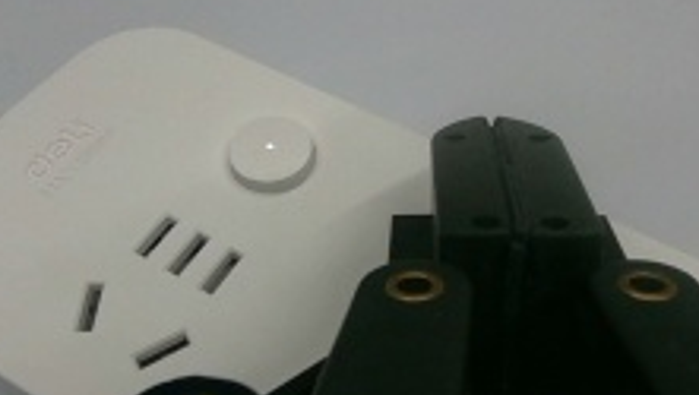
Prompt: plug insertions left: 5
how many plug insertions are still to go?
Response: There are 5 plug insertions left.

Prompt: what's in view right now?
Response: power strip, black gripper, plain grey surface

Prompt: Measure the point at (30, 165) to the power strip @ (90, 248), straight line. Answer in a sentence.
Response: The 3D distance between the point at (30, 165) and the power strip @ (90, 248) comes to 2.1 centimeters.

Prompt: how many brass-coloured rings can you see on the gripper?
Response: two

Prompt: What's nearer the camera in this picture, the point at (605, 102) or the power strip @ (90, 248)? Answer in a sentence.
Response: Looking at the point at (605, 102) and the power strip @ (90, 248), what sits nearer the lens is the power strip @ (90, 248).

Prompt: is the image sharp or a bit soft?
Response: It's a bit soft and low-res, with dim lighting.

Prompt: Depth estimate for the point at (355, 263), please. Use a full sentence.
Response: The camera's distance to the point at (355, 263) comes out to 10.7 centimeters.

